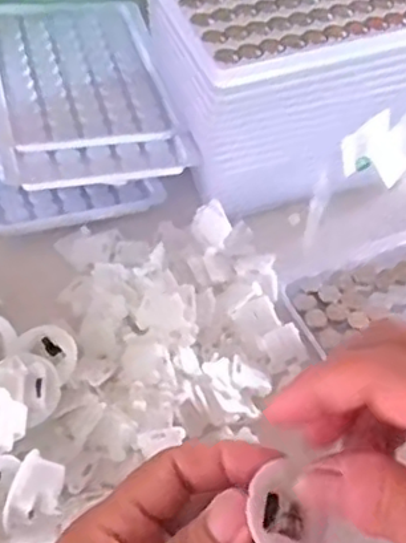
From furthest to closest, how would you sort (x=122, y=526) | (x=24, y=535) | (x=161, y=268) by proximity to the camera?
(x=161, y=268)
(x=24, y=535)
(x=122, y=526)

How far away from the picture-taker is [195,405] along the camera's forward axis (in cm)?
32.9

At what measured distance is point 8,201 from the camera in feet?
1.330

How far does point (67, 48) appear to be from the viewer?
0.443 meters

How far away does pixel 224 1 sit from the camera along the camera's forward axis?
379 mm

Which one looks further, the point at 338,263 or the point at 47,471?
the point at 338,263

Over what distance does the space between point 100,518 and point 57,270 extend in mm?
172

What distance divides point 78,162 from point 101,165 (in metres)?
0.011

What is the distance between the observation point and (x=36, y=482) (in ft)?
0.968

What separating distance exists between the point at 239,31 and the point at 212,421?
187mm

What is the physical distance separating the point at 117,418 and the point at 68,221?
12.6cm

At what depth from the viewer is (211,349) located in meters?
0.359

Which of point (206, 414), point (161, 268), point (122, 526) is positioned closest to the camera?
point (122, 526)

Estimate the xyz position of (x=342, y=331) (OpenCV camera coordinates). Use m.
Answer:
(0.069, 0.029, 0.361)

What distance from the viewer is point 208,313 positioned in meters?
0.368

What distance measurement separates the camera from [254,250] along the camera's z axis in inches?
15.91

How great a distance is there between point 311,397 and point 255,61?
0.186 m

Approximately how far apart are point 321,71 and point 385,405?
200 millimetres

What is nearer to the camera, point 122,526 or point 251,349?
point 122,526

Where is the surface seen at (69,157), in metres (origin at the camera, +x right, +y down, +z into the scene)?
(-0.068, -0.058, 0.387)

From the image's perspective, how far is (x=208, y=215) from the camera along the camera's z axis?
1.285 ft

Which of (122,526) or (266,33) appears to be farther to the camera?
(266,33)

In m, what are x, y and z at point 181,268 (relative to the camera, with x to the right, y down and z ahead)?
(-0.011, -0.001, 0.381)
